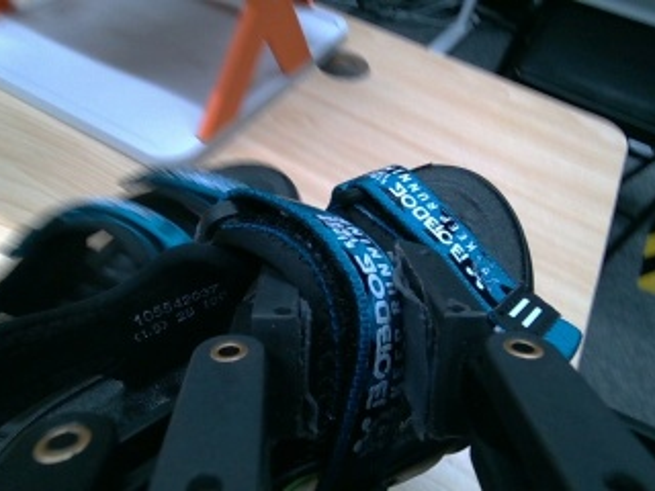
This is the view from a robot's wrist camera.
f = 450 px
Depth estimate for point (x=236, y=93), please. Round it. 30 cm
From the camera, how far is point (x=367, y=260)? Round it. 9 cm
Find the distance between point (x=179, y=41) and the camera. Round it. 38 cm
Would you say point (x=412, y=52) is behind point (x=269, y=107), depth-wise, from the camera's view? yes
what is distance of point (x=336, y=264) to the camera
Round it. 9 cm
